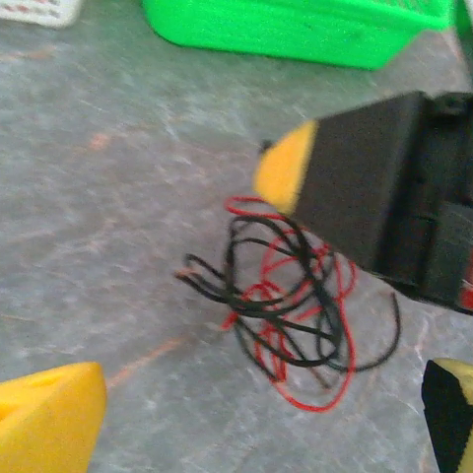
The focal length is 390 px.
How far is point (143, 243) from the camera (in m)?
0.278
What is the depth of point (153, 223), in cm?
28.9
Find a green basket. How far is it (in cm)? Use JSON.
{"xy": [356, 33], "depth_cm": 41.2}
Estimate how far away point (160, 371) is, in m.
0.243
